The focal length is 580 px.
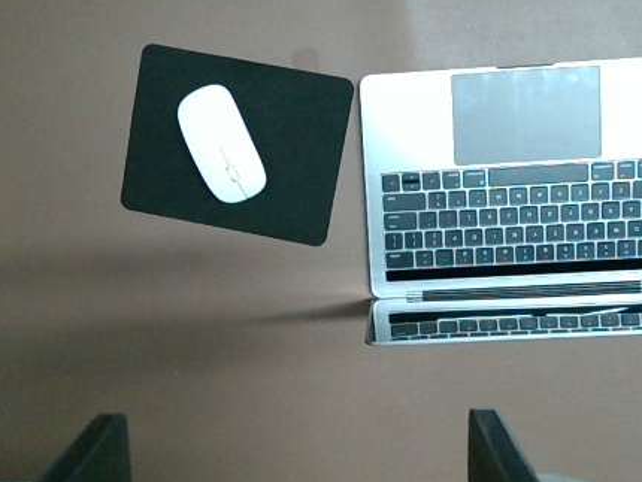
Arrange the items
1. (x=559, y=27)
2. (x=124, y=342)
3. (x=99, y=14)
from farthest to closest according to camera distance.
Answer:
(x=124, y=342) → (x=99, y=14) → (x=559, y=27)

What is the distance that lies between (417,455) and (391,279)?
18.3cm

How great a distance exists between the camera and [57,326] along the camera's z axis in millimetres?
602

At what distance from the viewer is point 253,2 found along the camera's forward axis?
53.0 centimetres

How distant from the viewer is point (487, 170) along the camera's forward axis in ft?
1.743

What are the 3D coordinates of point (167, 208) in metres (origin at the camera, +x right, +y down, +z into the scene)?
(-0.149, -0.033, 0.569)

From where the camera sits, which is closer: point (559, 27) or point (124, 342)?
point (559, 27)

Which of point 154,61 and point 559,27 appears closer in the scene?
point 559,27

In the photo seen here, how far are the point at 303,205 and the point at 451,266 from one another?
15.2 centimetres

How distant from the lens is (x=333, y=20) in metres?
0.526

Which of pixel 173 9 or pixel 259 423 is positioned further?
pixel 259 423

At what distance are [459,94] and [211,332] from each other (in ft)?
1.092

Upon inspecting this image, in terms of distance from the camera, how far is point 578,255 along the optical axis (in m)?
0.536

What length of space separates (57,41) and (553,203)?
497 millimetres

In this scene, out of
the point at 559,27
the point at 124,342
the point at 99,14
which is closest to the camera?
the point at 559,27

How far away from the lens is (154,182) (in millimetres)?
567

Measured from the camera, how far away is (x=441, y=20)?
518 millimetres

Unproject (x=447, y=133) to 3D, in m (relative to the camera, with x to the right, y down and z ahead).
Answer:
(0.117, -0.100, 0.529)

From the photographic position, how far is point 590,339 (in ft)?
1.817

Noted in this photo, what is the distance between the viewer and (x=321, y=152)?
1.795 feet

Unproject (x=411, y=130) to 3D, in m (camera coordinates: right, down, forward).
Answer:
(0.084, -0.103, 0.532)

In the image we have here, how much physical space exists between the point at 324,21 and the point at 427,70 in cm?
10.6

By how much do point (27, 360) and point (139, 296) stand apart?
0.463 ft
